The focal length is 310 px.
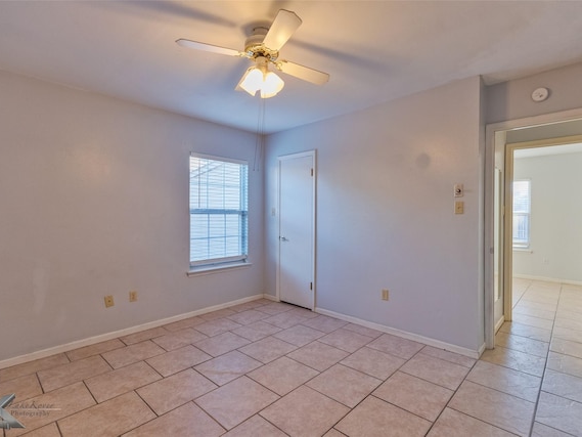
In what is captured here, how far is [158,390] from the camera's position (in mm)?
2253

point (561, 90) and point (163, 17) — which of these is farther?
point (561, 90)

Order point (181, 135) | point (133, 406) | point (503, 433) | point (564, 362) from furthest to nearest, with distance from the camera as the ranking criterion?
point (181, 135), point (564, 362), point (133, 406), point (503, 433)

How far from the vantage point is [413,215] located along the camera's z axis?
3.02 m

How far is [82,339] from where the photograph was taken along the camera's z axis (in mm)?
3027

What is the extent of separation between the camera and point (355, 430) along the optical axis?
180cm

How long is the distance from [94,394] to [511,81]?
4.12 m

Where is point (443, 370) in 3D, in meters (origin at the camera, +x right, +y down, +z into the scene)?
(1.24, 1.23, 2.44)

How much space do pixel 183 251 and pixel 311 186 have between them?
177 cm

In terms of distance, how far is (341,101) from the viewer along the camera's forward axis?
3.22 m

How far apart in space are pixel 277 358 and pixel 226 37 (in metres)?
2.55

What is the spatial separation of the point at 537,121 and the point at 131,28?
3.14m

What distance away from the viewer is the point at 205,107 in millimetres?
3456

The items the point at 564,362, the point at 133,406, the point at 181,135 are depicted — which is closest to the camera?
the point at 133,406

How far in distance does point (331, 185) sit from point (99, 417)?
116 inches

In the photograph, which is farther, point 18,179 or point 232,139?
point 232,139

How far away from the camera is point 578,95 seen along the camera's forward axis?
230 cm

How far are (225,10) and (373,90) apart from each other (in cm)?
161

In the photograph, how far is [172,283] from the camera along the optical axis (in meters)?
3.67

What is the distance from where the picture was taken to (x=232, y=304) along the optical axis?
4.23 m

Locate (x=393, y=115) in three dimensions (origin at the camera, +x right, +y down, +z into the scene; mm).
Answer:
(1070, -1076, 3153)

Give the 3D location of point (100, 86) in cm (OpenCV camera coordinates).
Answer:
(-175, -122, 291)

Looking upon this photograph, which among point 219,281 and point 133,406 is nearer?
point 133,406
